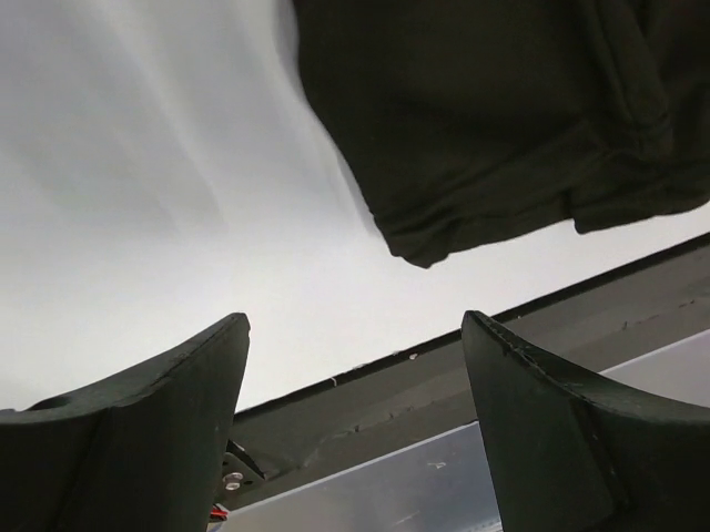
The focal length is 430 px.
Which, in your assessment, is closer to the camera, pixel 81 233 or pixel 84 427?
pixel 84 427

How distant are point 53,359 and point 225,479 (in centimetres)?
16.4

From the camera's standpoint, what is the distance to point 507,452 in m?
0.106

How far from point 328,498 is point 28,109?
368 mm

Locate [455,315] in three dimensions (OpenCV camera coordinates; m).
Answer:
(0.060, 0.030, 0.261)

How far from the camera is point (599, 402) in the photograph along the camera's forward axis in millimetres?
72

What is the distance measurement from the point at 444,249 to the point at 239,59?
0.121 metres

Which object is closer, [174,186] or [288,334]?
[174,186]

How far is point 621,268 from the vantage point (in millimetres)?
278

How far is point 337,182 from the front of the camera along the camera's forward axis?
0.178 meters

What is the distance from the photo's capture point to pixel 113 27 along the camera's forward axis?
124 millimetres

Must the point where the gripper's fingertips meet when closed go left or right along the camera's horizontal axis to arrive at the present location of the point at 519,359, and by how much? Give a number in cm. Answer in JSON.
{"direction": "right", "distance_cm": 3.9}

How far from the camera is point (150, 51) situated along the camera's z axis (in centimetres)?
13.0

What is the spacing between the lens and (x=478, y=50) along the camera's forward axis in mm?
150

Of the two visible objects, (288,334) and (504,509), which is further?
(288,334)

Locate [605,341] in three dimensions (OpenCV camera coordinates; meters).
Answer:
(0.192, 0.058, 0.328)

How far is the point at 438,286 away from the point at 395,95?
116 millimetres

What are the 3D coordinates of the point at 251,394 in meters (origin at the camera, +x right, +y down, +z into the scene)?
(-0.063, 0.077, 0.258)

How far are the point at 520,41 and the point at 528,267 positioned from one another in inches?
5.26

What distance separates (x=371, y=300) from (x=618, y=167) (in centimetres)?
13.6

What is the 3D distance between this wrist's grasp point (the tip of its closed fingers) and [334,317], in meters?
0.083

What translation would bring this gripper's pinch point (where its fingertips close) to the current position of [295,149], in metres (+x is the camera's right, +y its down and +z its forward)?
(-0.021, -0.062, 0.014)

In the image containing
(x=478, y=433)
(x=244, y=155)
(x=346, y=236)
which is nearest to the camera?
(x=244, y=155)

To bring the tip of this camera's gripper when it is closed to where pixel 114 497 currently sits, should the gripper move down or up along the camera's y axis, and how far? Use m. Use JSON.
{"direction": "down", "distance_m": 0.020}

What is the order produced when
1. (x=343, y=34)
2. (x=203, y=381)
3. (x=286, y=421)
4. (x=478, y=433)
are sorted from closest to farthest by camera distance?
(x=203, y=381) < (x=343, y=34) < (x=286, y=421) < (x=478, y=433)

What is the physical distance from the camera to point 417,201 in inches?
7.26

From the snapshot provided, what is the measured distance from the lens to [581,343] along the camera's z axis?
31.9cm
